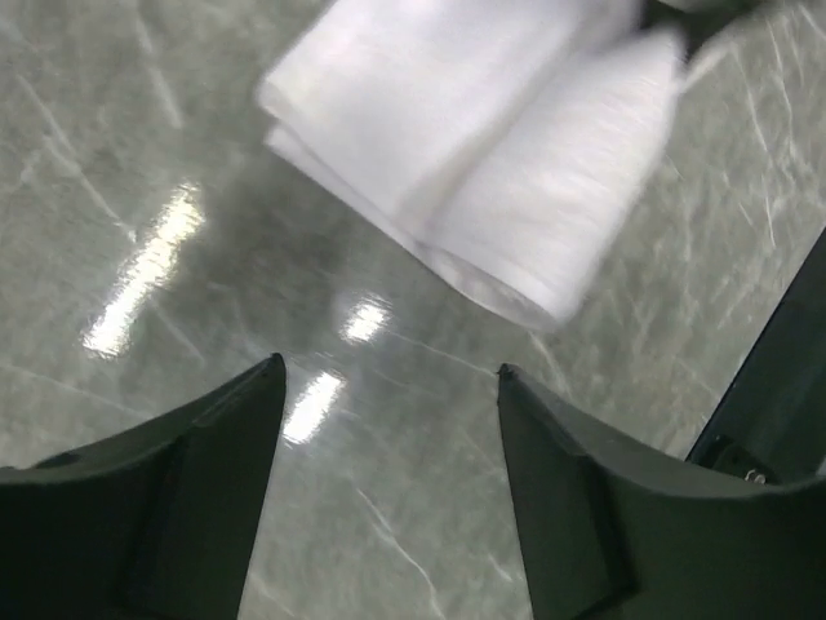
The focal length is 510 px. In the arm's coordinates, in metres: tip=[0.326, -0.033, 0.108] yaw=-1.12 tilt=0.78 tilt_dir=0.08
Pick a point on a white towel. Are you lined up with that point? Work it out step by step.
White towel: pixel (400, 96)
Going straight down, the gripper lands at: (328, 314)
Gap right in the picture ≈ 0.036 m
Gap up in the picture ≈ 0.105 m
Picture right, in the arm's axes = (cos(yaw), sin(yaw)) = (cos(-1.12), sin(-1.12)) = (0.436, -0.900)
Picture up, in the arm's axes = (-sin(yaw), cos(yaw)) = (0.900, 0.436)
Move = gap right × picture right + gap up × picture up = 0.036 × (0.436, -0.900) + 0.105 × (0.900, 0.436) = (0.110, 0.013) m
Target = tip + move = (0.326, -0.033) + (0.110, 0.013) = (0.436, -0.020) m
Distance to move = √(0.110² + 0.013²) = 0.111 m
Lined up (within 0.02 m)? 0.111 ≥ 0.02, so no
